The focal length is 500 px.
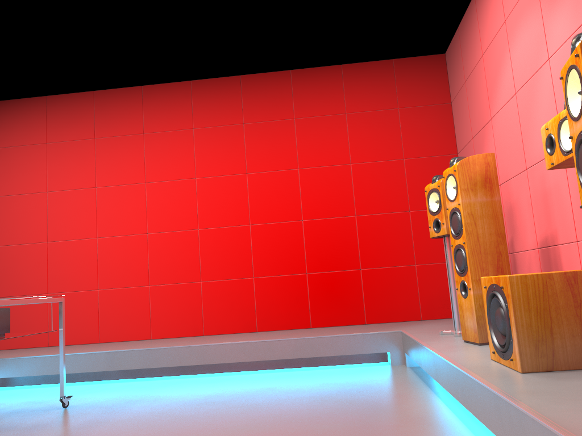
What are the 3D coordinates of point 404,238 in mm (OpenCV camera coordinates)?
(1046, 186, 4650)

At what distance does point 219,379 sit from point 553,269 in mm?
2374

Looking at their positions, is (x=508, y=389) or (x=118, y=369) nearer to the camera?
(x=508, y=389)

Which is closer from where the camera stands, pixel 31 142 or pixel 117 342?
pixel 117 342

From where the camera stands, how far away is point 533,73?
295cm

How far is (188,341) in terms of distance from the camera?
4231mm

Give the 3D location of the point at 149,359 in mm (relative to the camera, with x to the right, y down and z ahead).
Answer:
(-1095, 1095, 3891)

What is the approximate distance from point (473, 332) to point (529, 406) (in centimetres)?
136

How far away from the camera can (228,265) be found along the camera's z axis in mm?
4744

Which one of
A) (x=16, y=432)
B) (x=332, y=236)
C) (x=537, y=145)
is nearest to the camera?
(x=16, y=432)

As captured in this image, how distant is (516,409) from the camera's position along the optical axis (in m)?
1.42

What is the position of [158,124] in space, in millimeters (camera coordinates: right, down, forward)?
(-1314, -926, 4990)

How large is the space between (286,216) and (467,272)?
2.28m

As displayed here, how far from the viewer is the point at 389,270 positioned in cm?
462

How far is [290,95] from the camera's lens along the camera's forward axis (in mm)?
4921

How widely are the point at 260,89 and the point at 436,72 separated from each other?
171 cm

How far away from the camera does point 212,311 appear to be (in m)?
4.70

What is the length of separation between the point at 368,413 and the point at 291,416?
38cm

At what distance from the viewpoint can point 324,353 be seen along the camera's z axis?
3.79 m

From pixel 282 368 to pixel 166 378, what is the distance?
2.98ft

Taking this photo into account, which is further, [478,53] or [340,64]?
[340,64]

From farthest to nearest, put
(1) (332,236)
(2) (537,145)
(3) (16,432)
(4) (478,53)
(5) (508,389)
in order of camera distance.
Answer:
1. (1) (332,236)
2. (4) (478,53)
3. (2) (537,145)
4. (3) (16,432)
5. (5) (508,389)

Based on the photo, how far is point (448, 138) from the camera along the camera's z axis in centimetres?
474
